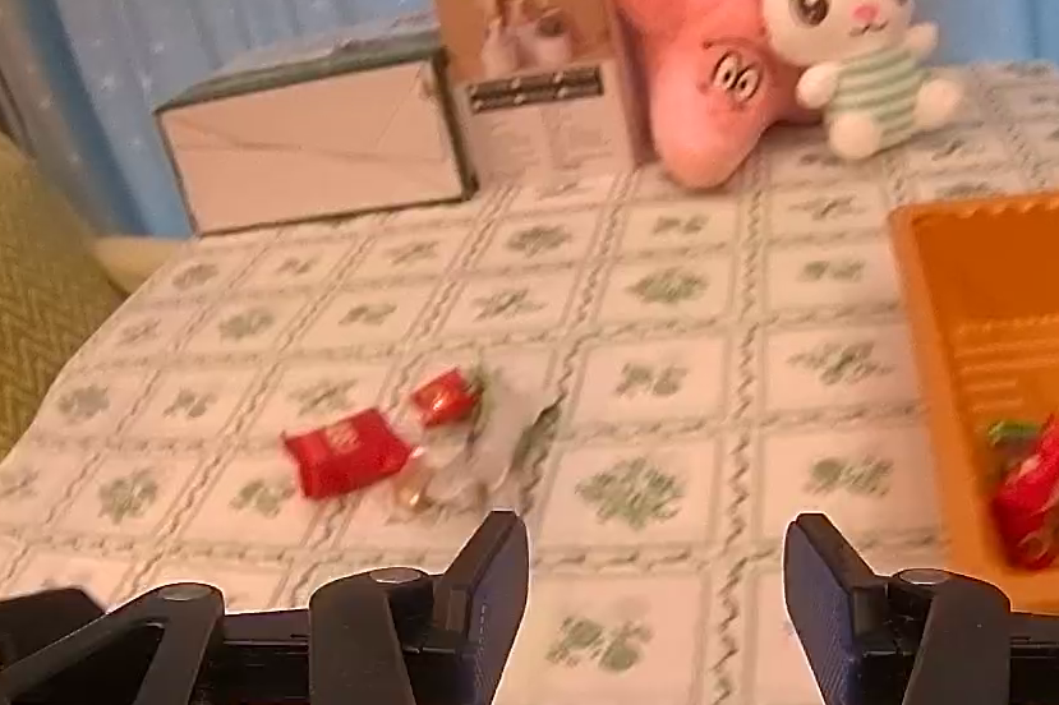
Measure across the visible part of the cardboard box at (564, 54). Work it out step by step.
Physical span ≈ 14.0 cm
Edge pixels: (451, 76), (628, 43)
Apparent span = sqrt((628 - 451)^2 + (76 - 43)^2) = 180 px
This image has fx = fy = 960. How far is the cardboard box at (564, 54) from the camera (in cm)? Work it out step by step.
Depth = focal length * physical span / apparent span = 960 * 14.0 / 180 = 74.7 cm
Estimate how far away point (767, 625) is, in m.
0.35
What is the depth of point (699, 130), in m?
0.67
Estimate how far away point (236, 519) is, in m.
0.46
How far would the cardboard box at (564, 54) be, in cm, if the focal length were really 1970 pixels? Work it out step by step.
Depth = focal length * physical span / apparent span = 1970 * 14.0 / 180 = 153.2 cm
